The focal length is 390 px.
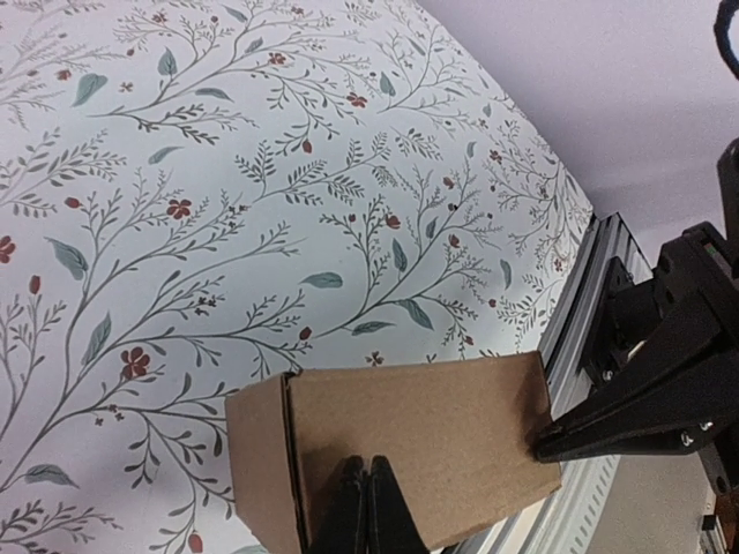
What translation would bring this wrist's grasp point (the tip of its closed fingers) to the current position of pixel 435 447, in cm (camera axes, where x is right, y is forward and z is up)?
(2.1, 1.7, -0.1)

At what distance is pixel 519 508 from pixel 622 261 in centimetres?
47.5

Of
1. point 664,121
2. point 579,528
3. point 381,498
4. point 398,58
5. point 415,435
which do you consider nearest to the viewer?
point 381,498

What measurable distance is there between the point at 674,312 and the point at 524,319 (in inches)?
8.07

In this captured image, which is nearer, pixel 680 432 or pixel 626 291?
pixel 680 432

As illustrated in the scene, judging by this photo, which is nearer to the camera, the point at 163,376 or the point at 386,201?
the point at 163,376

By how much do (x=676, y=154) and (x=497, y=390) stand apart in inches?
20.66

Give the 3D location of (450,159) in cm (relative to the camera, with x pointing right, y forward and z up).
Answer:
(7.6, 34.0, 10.0)

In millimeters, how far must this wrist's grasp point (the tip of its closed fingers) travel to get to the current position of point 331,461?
10

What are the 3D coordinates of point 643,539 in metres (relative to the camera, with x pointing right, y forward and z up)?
(0.311, 0.293, -0.301)

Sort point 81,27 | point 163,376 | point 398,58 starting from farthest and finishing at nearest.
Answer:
point 398,58
point 81,27
point 163,376

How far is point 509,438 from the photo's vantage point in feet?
0.408

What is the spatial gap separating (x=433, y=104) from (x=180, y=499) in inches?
14.97

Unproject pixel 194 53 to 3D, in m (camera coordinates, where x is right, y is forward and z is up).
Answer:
(-0.129, 0.245, 0.163)

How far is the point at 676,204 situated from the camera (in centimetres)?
45.8

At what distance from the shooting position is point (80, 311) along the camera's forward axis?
15.7cm

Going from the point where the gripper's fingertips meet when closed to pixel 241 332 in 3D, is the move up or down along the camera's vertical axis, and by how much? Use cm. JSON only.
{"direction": "up", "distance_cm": 2.1}

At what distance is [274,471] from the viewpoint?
102mm

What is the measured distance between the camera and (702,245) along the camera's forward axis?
11.4cm

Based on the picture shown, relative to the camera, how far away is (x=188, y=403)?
6.66 inches

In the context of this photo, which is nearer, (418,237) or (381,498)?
(381,498)

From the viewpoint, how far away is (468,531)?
10.3 cm

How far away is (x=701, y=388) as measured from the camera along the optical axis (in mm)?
90

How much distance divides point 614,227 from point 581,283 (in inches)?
7.24

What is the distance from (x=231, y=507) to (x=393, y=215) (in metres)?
0.212

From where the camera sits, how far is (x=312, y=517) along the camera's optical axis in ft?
0.283

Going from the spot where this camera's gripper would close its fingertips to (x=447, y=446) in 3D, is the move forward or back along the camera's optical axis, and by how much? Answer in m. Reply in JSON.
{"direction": "forward", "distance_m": 0.019}
